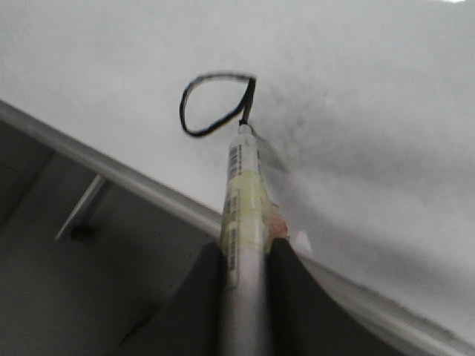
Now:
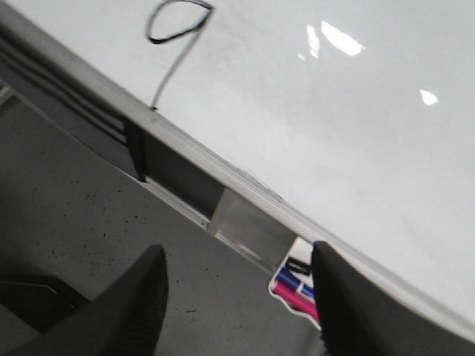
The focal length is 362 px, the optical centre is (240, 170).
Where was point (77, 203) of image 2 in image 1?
[196, 244]
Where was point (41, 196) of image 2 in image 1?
[163, 242]
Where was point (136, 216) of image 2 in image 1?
hidden
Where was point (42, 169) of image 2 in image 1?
[160, 215]
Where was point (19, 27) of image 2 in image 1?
[58, 142]
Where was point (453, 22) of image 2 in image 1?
out of view
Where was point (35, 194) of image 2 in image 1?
[158, 240]
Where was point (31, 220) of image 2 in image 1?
[159, 266]
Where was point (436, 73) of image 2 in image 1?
out of view
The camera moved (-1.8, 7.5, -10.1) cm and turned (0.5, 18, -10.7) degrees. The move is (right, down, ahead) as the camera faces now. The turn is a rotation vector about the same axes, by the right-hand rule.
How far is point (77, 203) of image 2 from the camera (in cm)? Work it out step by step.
Same point in image 1: (196, 244)
Lens distortion: small
Without the rotation = (196, 244) rotated by (-0.5, -18, 10.7) degrees = (57, 233)
Disparity in y = 233 - 203 = 30 px
Pixels from centre = 233 - 170 = 63 px
Depth = (focal length * move down - pixels from centre * move ahead) / disparity = (362 * 7.5 - 63 * (-10.1)) / 30 = (2715 - (-636.3)) / 30 = 3351.3 / 30 = 111.7 cm
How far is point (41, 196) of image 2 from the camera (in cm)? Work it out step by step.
Same point in image 1: (163, 242)
Lens distortion: small
Without the rotation = (163, 242) rotated by (-0.5, -18, 10.7) degrees = (16, 226)
Disparity in y = 226 - 196 = 30 px
Pixels from centre = 226 - 170 = 56 px
Depth = (focal length * move down - pixels from centre * move ahead) / disparity = (362 * 7.5 - 56 * (-10.1)) / 30 = (2715 - (-565.6)) / 30 = 3280.6 / 30 = 109.4 cm
